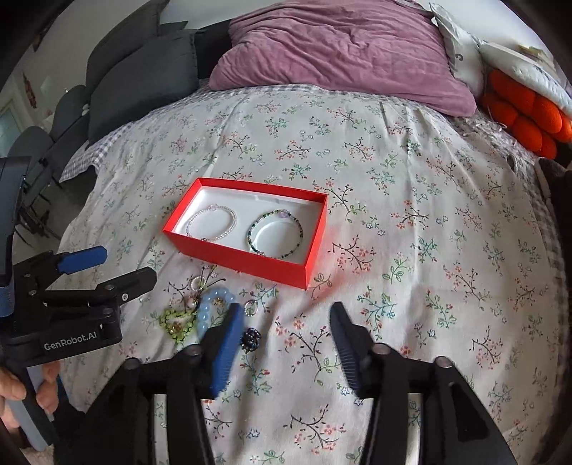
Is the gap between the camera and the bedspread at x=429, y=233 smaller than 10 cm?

no

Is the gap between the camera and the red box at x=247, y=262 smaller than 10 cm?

no

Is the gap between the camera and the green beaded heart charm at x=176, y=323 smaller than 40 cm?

yes

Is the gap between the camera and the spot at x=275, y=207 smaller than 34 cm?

yes

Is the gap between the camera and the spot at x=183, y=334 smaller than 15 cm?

no

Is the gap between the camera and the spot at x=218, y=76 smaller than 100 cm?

yes

